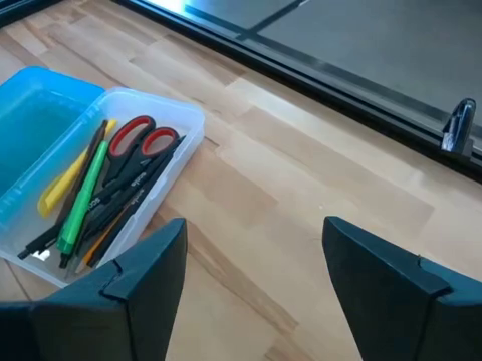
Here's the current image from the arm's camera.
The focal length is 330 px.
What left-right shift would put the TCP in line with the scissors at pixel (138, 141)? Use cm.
11 to the left
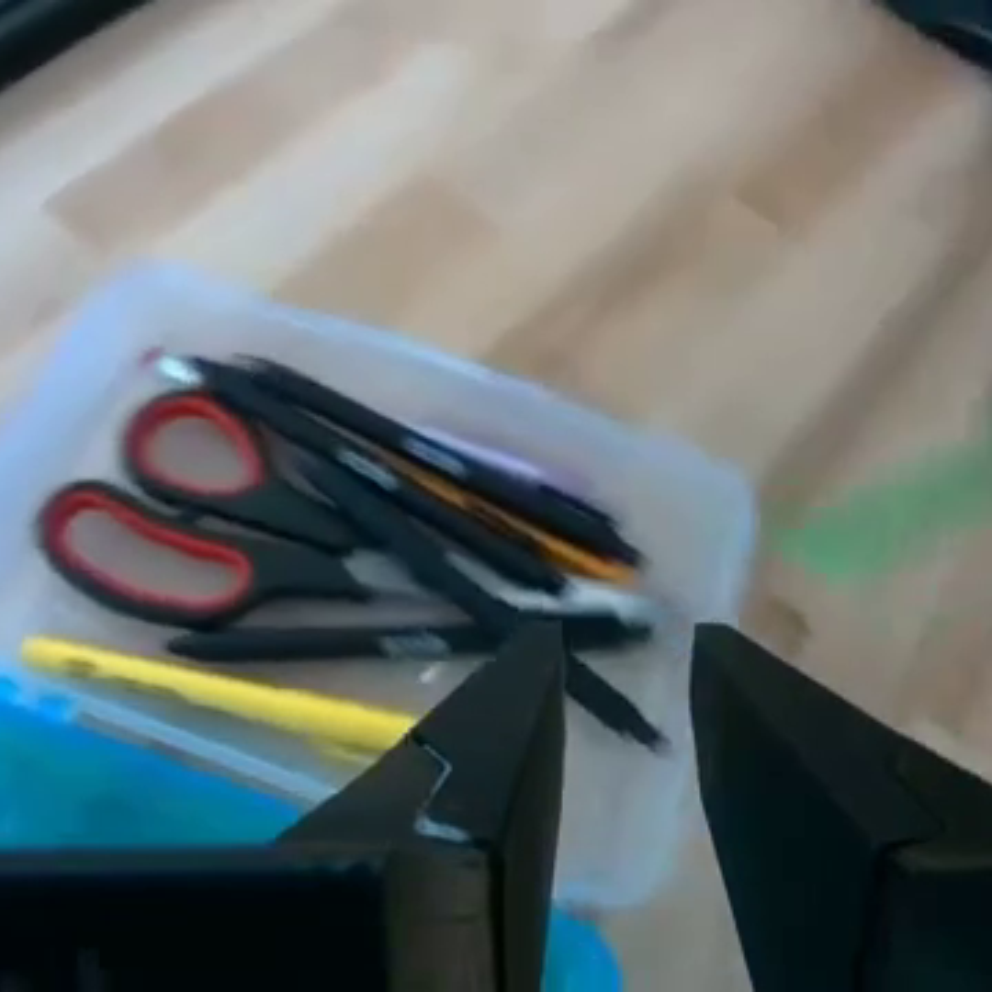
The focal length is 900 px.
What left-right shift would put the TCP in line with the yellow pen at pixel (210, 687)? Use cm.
11 to the left
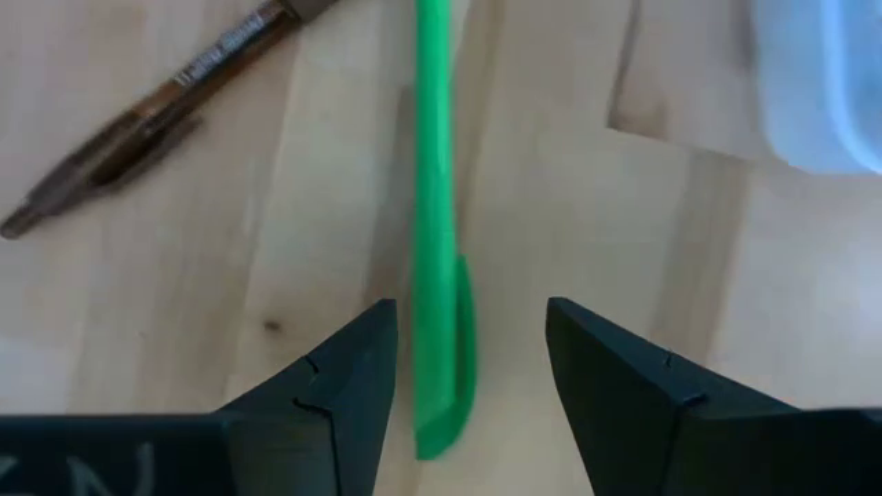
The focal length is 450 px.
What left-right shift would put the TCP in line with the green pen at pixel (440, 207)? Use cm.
1 to the left
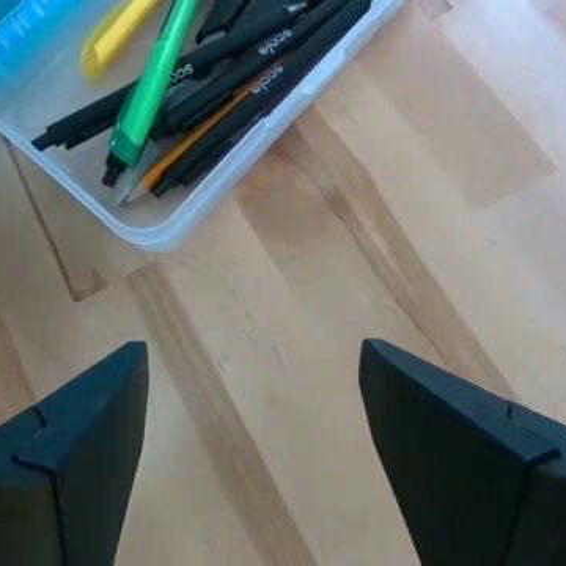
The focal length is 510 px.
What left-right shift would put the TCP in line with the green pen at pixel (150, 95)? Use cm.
4 to the left
